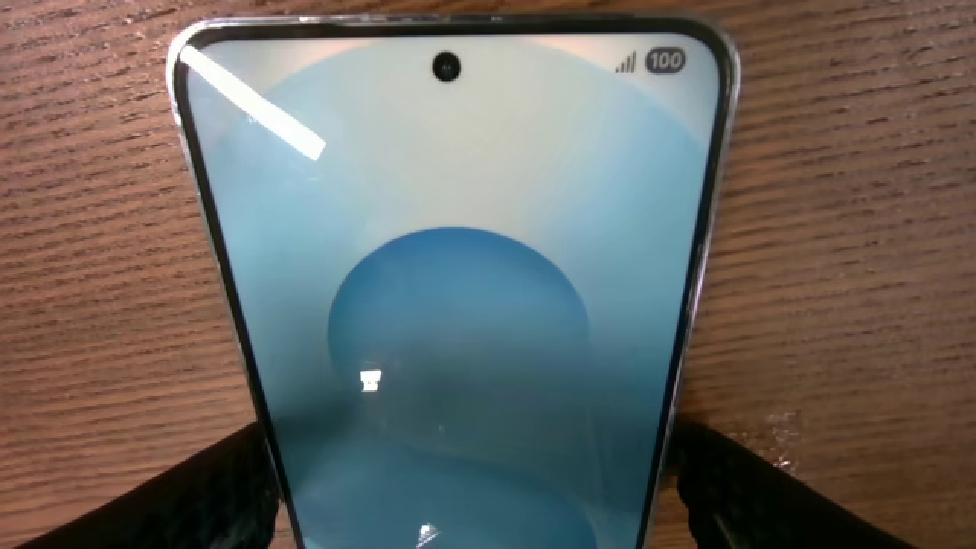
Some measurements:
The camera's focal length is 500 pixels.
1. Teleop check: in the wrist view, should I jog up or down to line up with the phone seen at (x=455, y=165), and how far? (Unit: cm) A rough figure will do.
6 centimetres up
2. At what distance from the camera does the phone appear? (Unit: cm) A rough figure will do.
7 centimetres
